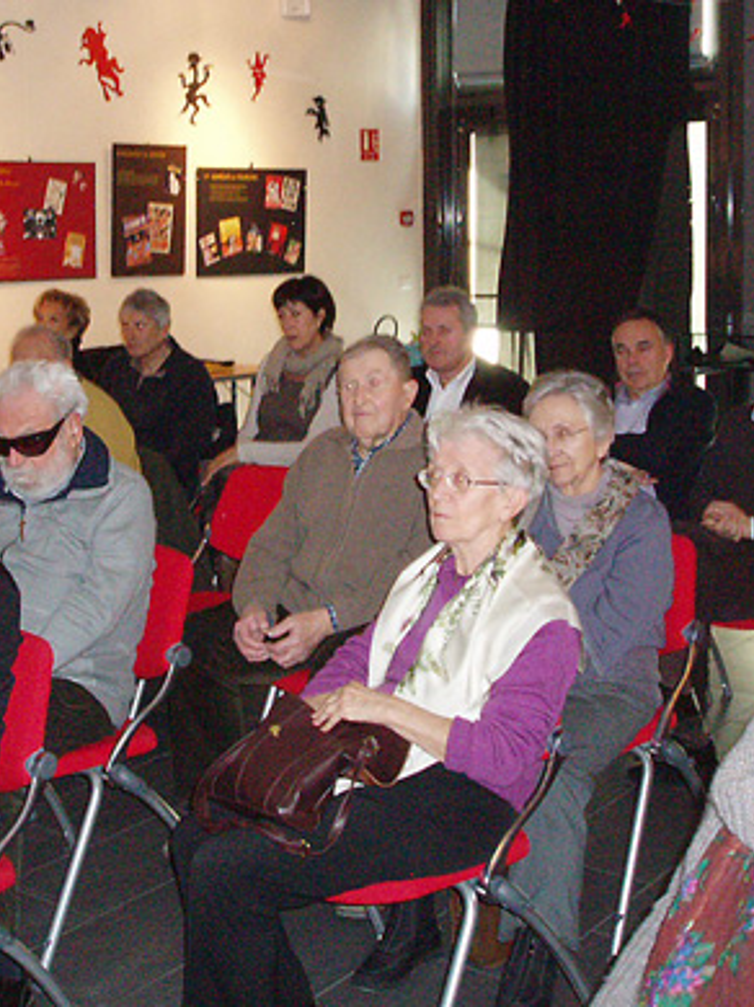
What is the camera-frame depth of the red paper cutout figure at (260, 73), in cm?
963.3
